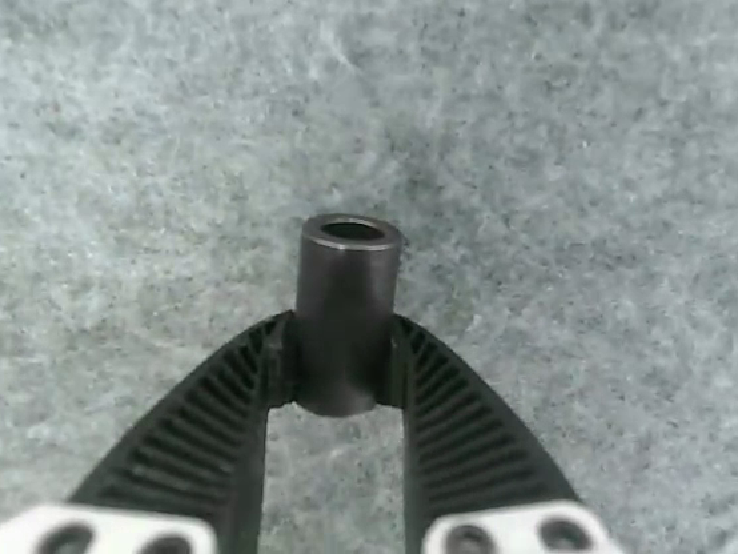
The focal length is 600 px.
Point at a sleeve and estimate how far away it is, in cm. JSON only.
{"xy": [349, 294], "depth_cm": 11.3}
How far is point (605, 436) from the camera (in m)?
0.149
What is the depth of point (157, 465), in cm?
8.5
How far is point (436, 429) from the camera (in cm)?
9.5
